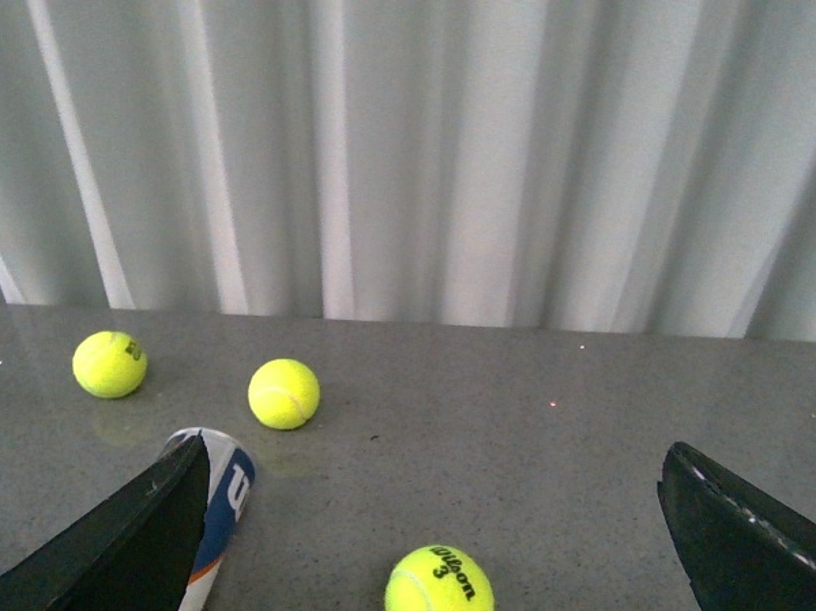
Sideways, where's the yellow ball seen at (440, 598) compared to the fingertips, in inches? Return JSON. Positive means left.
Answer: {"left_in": -1.0}
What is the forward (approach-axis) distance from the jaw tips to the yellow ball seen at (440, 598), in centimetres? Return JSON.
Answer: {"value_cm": 12.2}
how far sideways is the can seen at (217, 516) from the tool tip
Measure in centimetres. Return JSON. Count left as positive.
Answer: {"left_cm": 12.6}
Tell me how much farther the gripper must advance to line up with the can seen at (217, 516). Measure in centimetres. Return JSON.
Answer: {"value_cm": 19.1}
